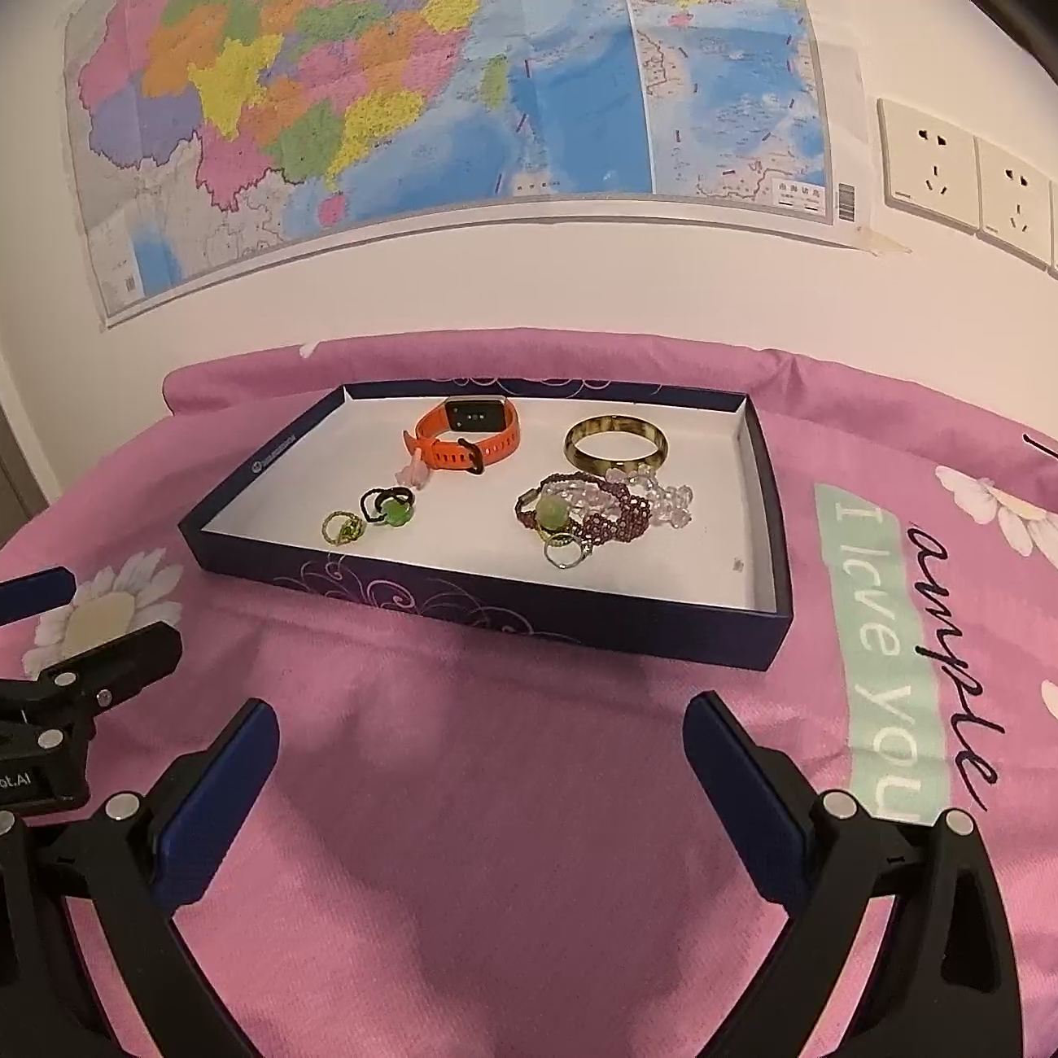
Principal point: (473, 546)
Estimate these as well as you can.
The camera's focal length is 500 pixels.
Along the camera axes (x right, y down, z forward), how far is the orange watch from the camera in each direction? Give signed values in inches.
Answer: -0.3, -3.9, 12.6
What is the camera-relative position of the green bead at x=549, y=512, in inches, with the axes x right, y down, z forward?
Answer: 1.3, -0.9, 9.1
Roughly where is the map relative to the camera, in inches? Use x right, y down, z forward for the axes and give x, y, z.
Answer: -13.7, -16.6, 15.2
